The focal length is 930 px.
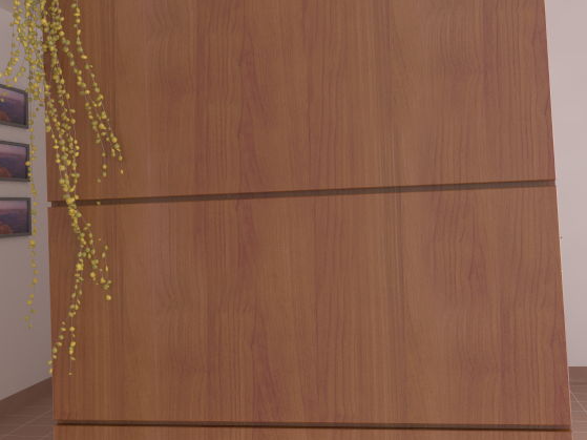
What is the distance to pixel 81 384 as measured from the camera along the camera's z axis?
1.70 metres

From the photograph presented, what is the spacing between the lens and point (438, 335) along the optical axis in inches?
63.4

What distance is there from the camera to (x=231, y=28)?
165 cm

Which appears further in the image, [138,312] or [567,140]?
[567,140]

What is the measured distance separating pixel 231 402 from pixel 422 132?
58 centimetres

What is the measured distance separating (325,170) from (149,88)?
13.9 inches

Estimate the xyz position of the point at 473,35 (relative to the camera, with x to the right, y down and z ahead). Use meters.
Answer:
(0.30, -0.31, 1.59)

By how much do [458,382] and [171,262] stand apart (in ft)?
1.75

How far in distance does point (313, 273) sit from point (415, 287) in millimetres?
174

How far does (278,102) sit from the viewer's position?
1.64 metres

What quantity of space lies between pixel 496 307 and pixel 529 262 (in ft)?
0.31

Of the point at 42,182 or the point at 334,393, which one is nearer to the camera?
the point at 334,393

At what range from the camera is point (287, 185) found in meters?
1.64

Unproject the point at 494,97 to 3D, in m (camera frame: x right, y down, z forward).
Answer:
(0.34, -0.21, 1.59)

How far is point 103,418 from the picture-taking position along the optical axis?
170cm

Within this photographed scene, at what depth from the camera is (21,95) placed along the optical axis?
5.90 metres

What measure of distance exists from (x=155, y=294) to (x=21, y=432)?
12.5 ft

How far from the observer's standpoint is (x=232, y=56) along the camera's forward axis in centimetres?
165

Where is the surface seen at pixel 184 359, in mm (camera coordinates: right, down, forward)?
(-195, 248, 1671)

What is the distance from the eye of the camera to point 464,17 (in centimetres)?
159

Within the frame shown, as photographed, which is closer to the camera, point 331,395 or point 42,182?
point 331,395
